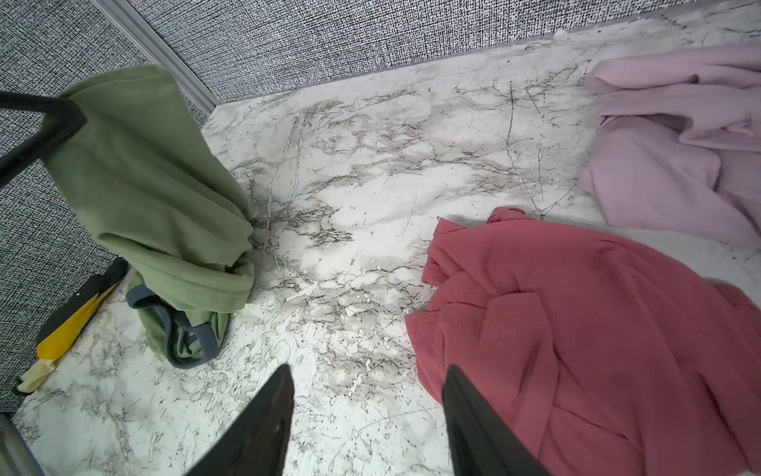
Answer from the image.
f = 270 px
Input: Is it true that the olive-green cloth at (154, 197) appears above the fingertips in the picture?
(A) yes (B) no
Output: (A)
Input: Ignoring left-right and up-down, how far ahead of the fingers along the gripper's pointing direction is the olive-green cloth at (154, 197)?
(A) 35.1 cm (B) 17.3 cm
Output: (B)
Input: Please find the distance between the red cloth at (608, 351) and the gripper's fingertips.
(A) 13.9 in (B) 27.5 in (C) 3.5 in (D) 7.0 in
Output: (D)
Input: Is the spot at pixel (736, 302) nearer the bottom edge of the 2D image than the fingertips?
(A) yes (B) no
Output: (B)
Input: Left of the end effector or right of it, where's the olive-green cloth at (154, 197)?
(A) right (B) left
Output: (B)
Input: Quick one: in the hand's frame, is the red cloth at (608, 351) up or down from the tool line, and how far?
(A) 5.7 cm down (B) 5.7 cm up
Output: (A)
